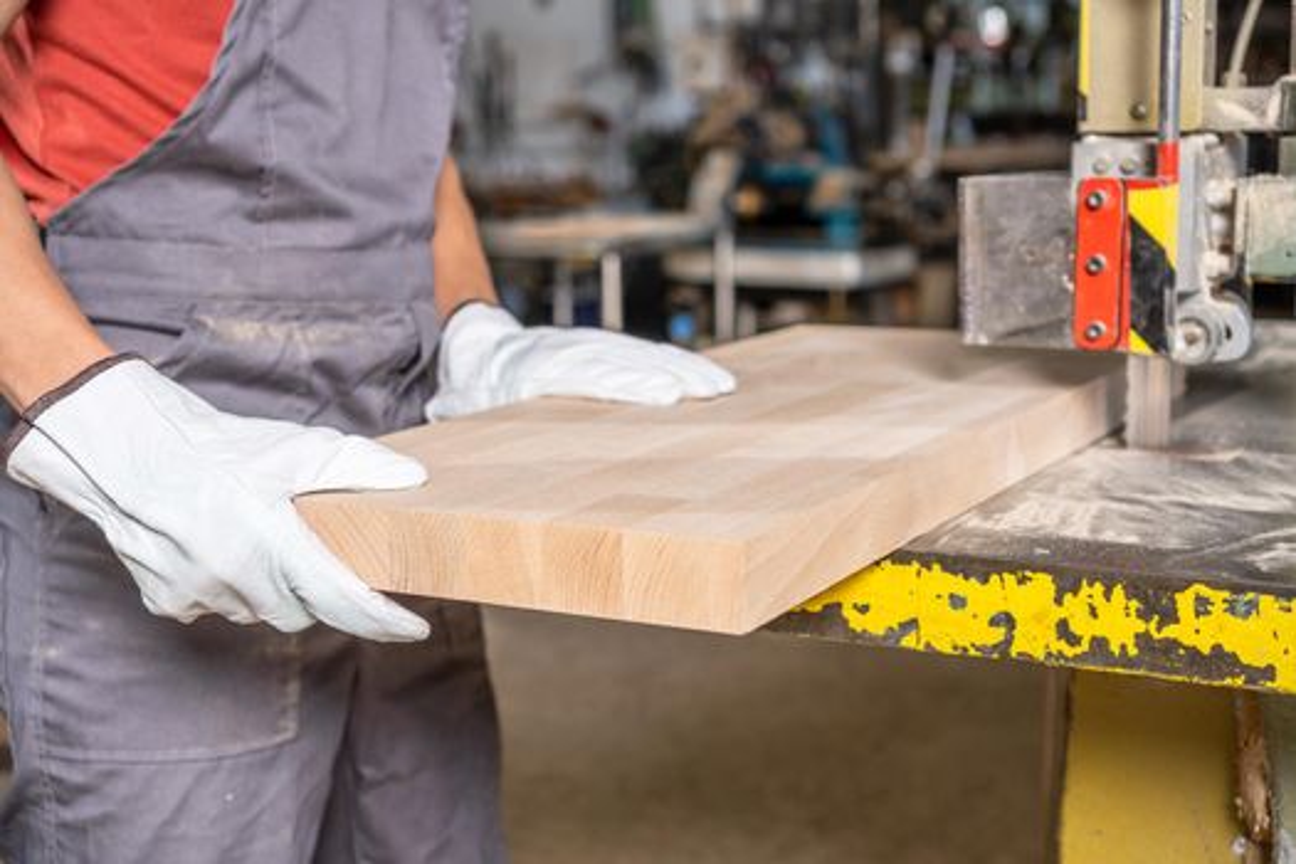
**How far back from the lens is the light wood plank?**
about 5.8 feet

**Range to the white protective glove at pixel (559, 366)?**
about 7.1 feet

**Estimate the distance that separates the white protective glove at pixel (559, 366) and the light wood plank at pixel (722, 482).**
about 1.3 feet

**Compute the norm of the vector from the surface at (149, 403) to the surface at (413, 107).**
about 1.6 feet

**If you measured straight from the surface at (314, 322) to the surface at (359, 485) with a ruler, what would you get?**
about 1.2 feet

**Camera-to-surface at (413, 107) range?**
about 7.3 feet

**The surface at (149, 403) — depth?**
about 6.0 feet

**Need depth of the surface at (314, 322) from the camera.**
about 6.9 feet

